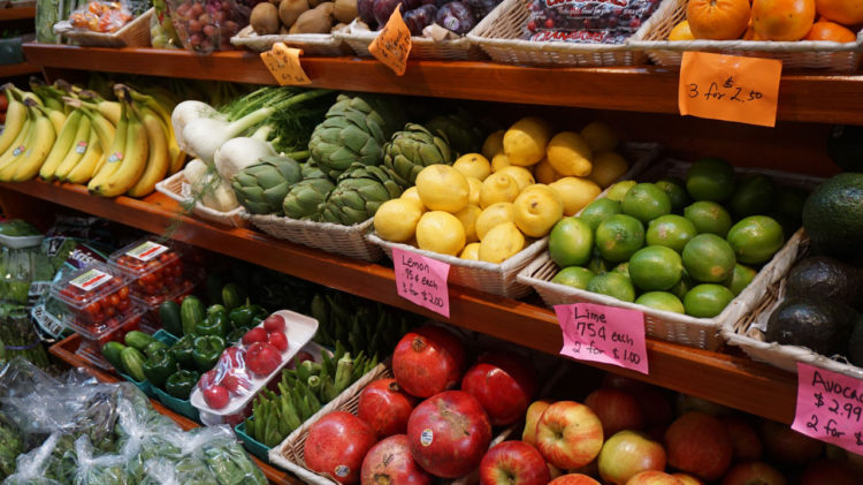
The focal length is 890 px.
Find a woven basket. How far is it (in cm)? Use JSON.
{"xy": [670, 319], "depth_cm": 80.0}
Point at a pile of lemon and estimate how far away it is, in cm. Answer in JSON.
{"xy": [503, 190], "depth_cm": 101.4}
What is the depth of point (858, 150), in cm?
84.1
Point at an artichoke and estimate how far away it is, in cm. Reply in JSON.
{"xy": [354, 133], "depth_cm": 114.4}
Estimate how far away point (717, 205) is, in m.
0.90
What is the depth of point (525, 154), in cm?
105.2
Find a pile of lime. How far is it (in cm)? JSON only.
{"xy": [678, 239], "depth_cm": 87.8}
